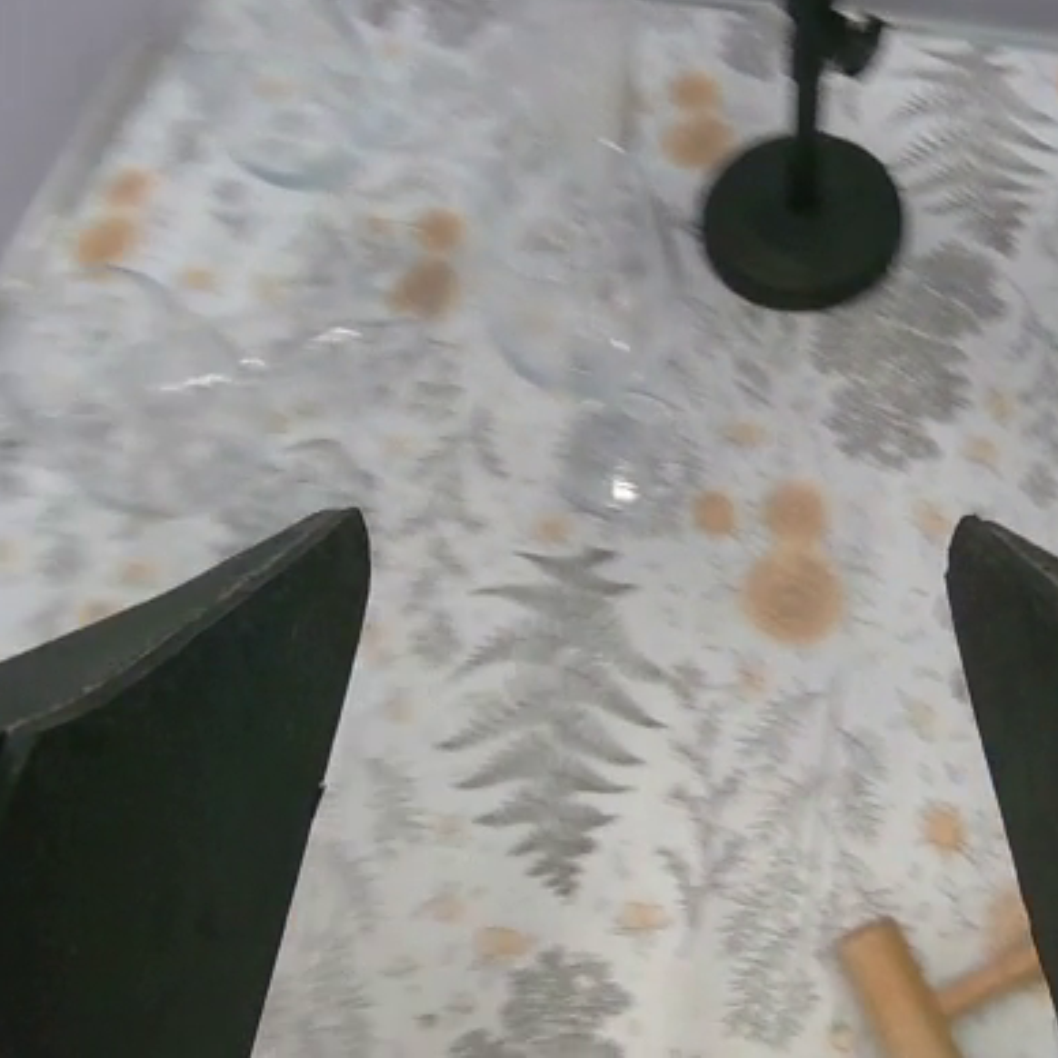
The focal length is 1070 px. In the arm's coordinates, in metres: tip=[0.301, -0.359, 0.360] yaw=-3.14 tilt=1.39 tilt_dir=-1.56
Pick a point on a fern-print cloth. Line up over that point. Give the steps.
Fern-print cloth: at (644, 759)
Going straight down, the gripper lands at: (708, 858)
Error right in the picture ≈ -0.028 m
Error up in the picture ≈ 0.041 m
Picture right, in the arm's axes = (cos(yaw), sin(yaw)) = (cos(-3.14), sin(-3.14)) = (-1.000, -0.002)
Picture up, in the arm's axes = (-sin(yaw), cos(yaw)) = (0.002, -1.000)
Move = error right × picture right + error up × picture up = -0.028 × (-1.000, -0.002) + 0.041 × (0.002, -1.000) = (0.028, -0.041) m
Goal = tip + move = (0.301, -0.359) + (0.028, -0.041) = (0.329, -0.400) m
Length of the move = √(0.028² + (-0.041)²) = 0.050 m
Already lined up (within 0.02 m)? 0.050 ≥ 0.02, so no
